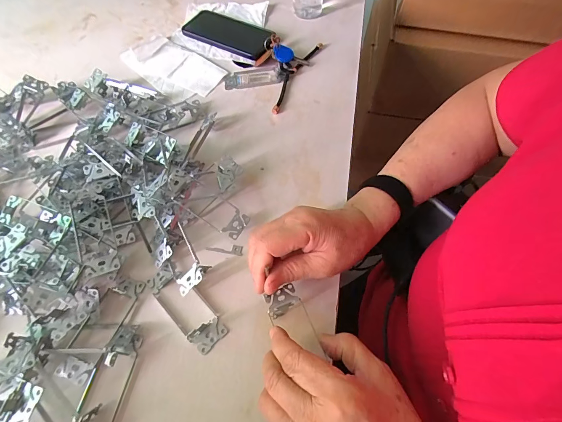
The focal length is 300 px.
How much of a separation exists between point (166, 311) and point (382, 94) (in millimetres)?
761

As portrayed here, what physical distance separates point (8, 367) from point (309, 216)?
29.4 cm

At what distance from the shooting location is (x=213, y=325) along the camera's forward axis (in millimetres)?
316

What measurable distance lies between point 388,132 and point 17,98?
846 mm

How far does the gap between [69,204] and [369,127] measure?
0.79 m

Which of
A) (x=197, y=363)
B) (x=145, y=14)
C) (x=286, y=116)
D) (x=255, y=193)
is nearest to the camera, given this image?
(x=197, y=363)

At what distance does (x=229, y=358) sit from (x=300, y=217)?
0.16 m

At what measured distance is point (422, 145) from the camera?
1.125ft

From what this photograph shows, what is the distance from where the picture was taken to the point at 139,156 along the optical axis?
391 mm

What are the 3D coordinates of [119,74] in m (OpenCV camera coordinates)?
(-0.267, -0.225, 0.500)

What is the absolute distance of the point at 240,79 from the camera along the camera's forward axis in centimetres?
49.2

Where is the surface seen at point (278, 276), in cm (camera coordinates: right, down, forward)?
(-0.2, 6.2, 28.5)

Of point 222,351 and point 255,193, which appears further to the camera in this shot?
point 255,193

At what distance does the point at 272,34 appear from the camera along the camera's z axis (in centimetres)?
52.1

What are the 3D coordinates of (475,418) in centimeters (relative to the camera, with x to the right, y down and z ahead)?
(12.6, 13.4, 19.6)

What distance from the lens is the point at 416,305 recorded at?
1.124ft

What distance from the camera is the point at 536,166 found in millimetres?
202

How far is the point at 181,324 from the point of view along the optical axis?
0.32 m

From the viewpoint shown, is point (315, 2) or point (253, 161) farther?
point (315, 2)

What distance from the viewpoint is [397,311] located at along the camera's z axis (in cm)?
35.6

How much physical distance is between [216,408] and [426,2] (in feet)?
2.65

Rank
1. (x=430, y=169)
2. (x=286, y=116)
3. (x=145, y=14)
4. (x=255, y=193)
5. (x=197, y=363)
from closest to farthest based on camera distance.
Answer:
(x=197, y=363)
(x=430, y=169)
(x=255, y=193)
(x=286, y=116)
(x=145, y=14)

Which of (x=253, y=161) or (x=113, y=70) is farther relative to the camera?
(x=113, y=70)
